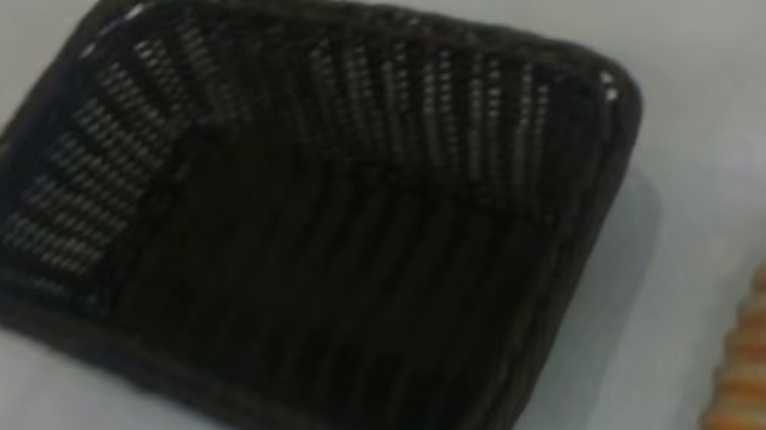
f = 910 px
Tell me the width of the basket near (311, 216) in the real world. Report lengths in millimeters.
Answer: 187 millimeters.
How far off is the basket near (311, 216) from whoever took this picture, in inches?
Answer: 18.5 inches.
